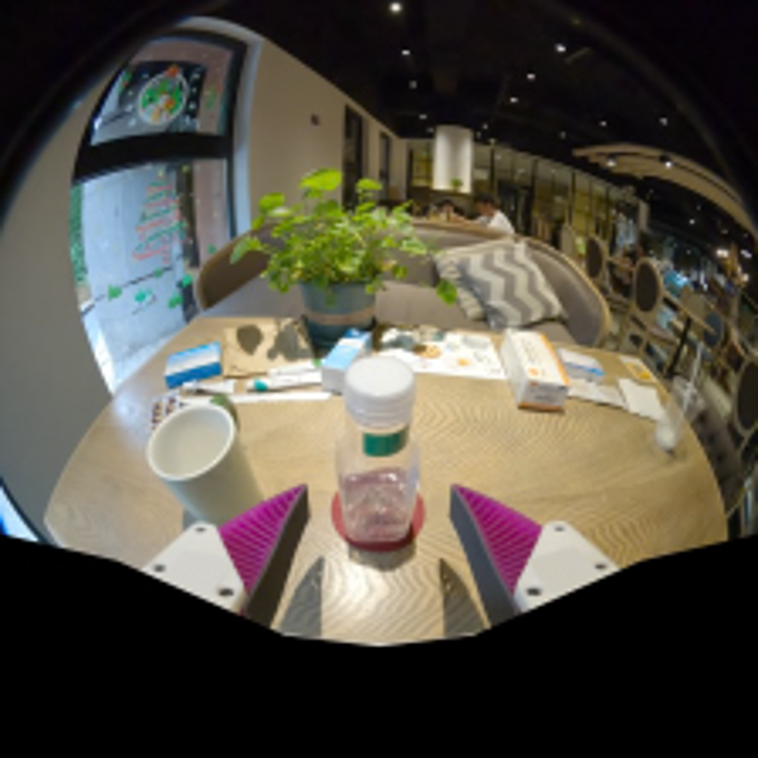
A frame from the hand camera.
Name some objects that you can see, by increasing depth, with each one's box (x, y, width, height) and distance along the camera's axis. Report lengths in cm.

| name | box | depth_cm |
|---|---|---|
| clear plastic bottle | [335, 355, 85, 190] | 17.1 |
| white cup | [146, 406, 118, 119] | 24.4 |
| white orange box | [501, 328, 67, 85] | 36.5 |
| green potted plant | [230, 169, 203, 180] | 39.9 |
| blue white box | [166, 342, 57, 47] | 41.5 |
| white printed paper | [568, 379, 58, 30] | 42.5 |
| blue white box | [321, 328, 51, 65] | 43.9 |
| brown paper bag | [223, 318, 92, 61] | 44.9 |
| blue white box | [558, 349, 48, 33] | 45.6 |
| white printed paper | [379, 332, 129, 47] | 49.7 |
| gray chevron pillow | [457, 244, 108, 84] | 110.9 |
| gray sofa | [200, 223, 409, 122] | 124.5 |
| white cylindrical lamp | [433, 125, 41, 68] | 364.5 |

